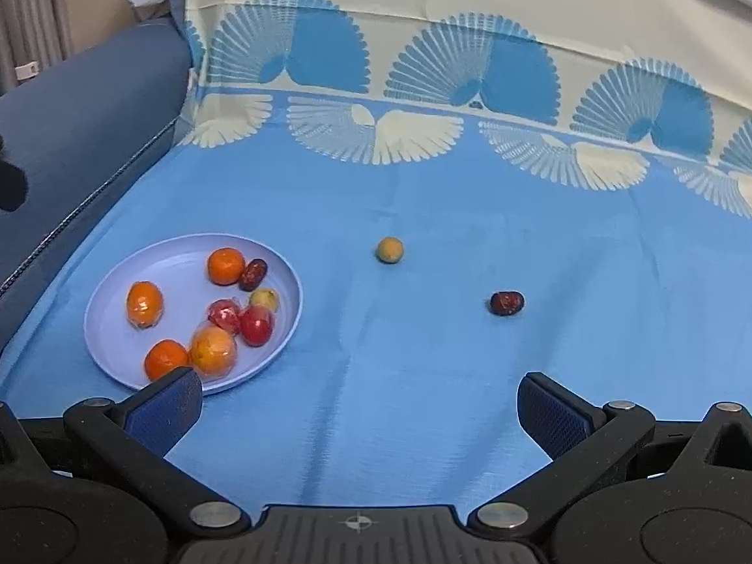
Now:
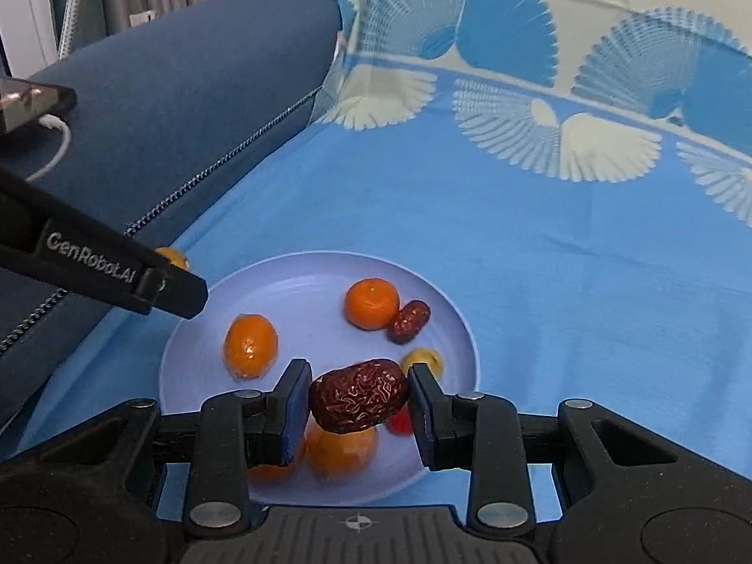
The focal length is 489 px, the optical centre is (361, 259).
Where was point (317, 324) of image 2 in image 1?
[190, 285]
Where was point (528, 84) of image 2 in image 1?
[348, 93]
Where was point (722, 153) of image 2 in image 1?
[521, 125]
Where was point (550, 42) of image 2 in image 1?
[364, 56]
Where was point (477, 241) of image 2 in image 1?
[305, 217]
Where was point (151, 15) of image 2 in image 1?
[34, 66]
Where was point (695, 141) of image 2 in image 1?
[495, 119]
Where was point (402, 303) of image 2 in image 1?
[247, 262]
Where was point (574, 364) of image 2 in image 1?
[380, 289]
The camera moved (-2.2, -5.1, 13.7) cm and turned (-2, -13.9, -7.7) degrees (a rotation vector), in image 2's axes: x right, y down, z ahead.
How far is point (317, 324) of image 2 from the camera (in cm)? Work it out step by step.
Match in image 1: (190, 285)
Lens distortion: too large to triangulate
Depth by eye ≈ 34.1 cm
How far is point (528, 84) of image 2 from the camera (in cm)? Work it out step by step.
Match in image 1: (348, 93)
Lens distortion: too large to triangulate
Depth by eye ≈ 57.5 cm
